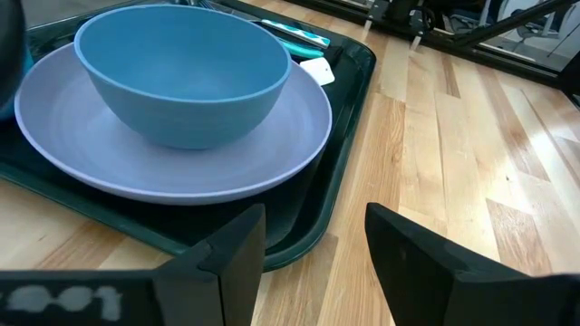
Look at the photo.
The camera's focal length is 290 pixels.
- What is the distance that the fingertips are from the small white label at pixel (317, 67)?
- 31.5 cm
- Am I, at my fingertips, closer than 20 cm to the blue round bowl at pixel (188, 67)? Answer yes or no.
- no
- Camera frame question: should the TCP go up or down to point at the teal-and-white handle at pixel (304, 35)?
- up
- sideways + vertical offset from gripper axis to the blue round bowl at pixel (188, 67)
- 11.3 cm left, then 4.8 cm up
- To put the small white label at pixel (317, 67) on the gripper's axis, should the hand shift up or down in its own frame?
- up
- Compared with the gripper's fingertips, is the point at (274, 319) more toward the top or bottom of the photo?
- bottom
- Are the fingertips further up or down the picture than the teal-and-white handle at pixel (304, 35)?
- down
